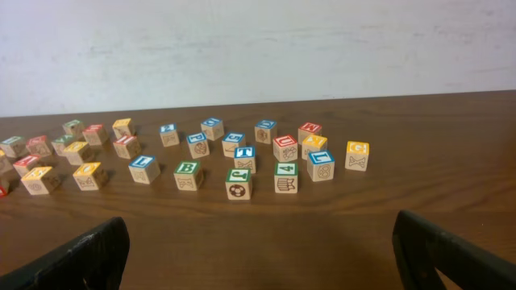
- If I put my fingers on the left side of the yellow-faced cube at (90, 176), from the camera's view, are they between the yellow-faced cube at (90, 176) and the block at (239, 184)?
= no
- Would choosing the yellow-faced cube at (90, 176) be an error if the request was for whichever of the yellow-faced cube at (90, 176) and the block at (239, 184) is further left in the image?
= no
